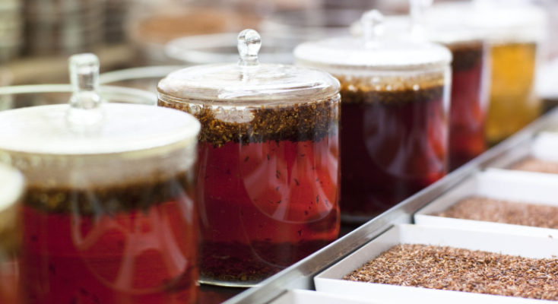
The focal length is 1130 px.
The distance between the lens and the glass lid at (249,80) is 36 in.
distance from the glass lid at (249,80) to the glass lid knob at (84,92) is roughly 6 in
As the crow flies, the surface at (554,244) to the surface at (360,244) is 7 in.
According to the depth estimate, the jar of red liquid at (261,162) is 35 in from the camera.
